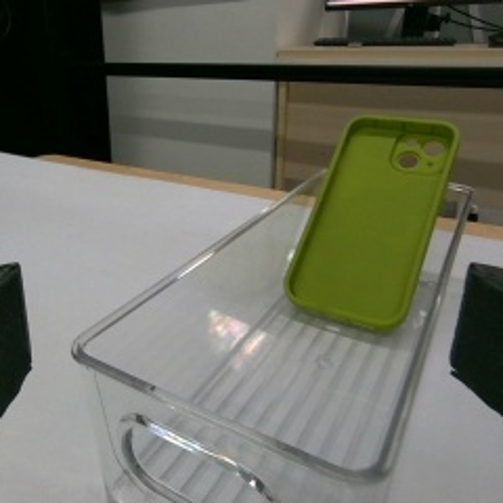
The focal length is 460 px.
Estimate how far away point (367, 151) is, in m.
0.322
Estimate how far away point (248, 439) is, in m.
0.114
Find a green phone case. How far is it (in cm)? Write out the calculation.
Location: (372, 221)
Edges: (317, 198), (431, 234)
Span in pixels = sqrt((431 - 317)^2 + (234 - 198)^2) = 120 px
Physical span: about 7.5 cm
Depth = focal length * physical span / span in pixels = 460 * 7.5 / 120 = 28.8 cm
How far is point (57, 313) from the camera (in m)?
0.299
